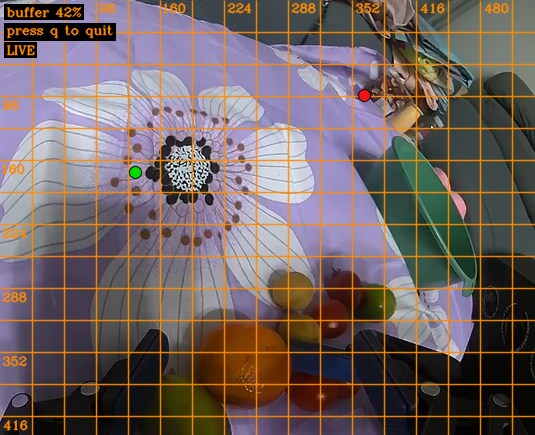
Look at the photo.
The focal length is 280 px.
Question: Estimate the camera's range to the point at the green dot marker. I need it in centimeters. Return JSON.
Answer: {"answer_cm": 14.4}

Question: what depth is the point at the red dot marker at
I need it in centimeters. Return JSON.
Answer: {"answer_cm": 61.4}

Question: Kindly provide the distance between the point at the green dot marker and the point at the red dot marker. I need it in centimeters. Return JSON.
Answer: {"answer_cm": 63.3}

